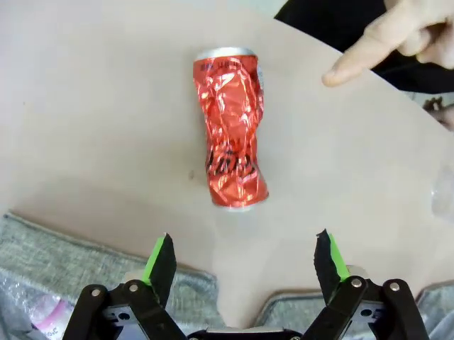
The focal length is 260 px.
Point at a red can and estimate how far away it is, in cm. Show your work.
Position in the image: (230, 149)
Opposite edges: (222, 47), (245, 207)
Span in pixels = √((245 - 222)² + (207 - 47)²) = 162 px
Actual span ≈ 12.6 cm
Depth = focal length · actual span / span in pixels = 260 · 12.6 / 162 = 20.2 cm
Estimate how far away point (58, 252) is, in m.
0.206
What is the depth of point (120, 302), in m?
0.088
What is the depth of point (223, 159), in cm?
19.9
